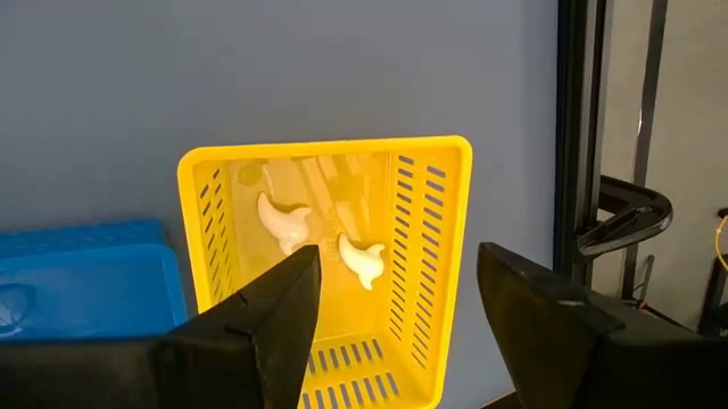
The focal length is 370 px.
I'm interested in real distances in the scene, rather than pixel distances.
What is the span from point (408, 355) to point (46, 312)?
187mm

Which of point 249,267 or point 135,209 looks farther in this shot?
point 249,267

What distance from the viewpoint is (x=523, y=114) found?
226 mm

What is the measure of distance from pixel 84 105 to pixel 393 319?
194 millimetres

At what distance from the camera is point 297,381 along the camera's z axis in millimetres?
83

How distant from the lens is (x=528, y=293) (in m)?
0.078

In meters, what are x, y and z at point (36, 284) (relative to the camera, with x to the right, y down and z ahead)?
(-0.150, 0.038, 0.168)

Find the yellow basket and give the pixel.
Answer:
(324,160)

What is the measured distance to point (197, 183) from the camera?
128 mm

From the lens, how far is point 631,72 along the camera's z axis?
114.6 cm

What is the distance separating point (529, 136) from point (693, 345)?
0.210 meters

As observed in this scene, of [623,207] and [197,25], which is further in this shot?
[623,207]

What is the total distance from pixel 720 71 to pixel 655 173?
442 mm

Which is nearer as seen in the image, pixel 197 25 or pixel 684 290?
pixel 197 25

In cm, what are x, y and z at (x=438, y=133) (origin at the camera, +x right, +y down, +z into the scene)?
(4.4, -4.0, 21.2)

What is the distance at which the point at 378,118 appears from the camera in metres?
0.197

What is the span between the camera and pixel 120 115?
6.25 inches

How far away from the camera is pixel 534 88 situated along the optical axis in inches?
8.77
